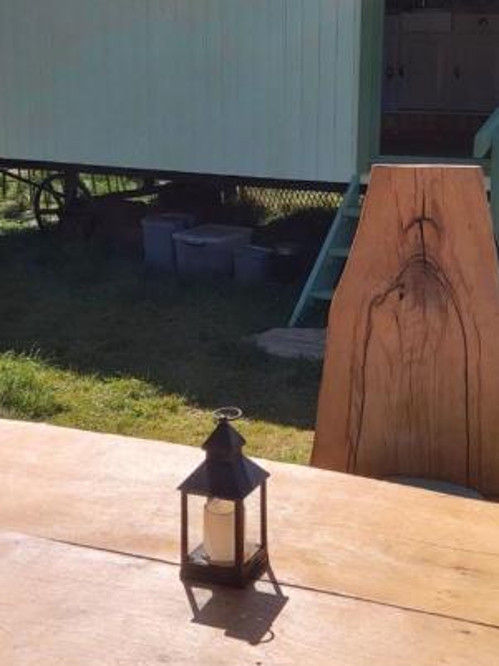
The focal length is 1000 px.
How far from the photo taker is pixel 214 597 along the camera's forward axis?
1.51 meters

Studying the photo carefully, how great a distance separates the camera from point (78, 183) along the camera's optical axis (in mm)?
8303

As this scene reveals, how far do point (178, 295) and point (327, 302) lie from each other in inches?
44.1

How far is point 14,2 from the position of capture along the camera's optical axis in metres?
7.50

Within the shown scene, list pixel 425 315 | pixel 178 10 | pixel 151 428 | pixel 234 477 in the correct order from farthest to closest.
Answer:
pixel 178 10, pixel 151 428, pixel 425 315, pixel 234 477

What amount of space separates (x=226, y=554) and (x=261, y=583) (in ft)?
0.23

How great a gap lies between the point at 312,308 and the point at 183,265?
1379 mm

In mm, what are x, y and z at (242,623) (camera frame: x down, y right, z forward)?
(407, -9, 1437)

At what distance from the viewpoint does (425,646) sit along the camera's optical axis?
4.49 ft

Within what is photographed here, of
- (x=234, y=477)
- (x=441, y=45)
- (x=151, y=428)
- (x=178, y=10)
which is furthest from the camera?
(x=441, y=45)

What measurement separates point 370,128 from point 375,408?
14.2 ft

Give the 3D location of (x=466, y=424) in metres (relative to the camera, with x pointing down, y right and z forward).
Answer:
(0.20, 0.49, 2.24)

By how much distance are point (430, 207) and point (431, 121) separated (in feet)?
18.5

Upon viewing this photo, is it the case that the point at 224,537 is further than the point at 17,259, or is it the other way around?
the point at 17,259

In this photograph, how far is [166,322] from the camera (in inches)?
241

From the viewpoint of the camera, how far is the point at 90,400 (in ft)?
15.7

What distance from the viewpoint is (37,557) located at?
1637mm

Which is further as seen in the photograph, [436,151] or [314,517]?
[436,151]

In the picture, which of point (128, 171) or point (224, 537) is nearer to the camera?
point (224, 537)

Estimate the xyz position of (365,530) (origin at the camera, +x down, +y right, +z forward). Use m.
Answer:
(0.34, 0.20, 1.72)

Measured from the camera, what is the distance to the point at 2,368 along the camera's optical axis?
509 centimetres

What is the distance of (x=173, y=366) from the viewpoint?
17.4 feet

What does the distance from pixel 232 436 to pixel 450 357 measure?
82cm
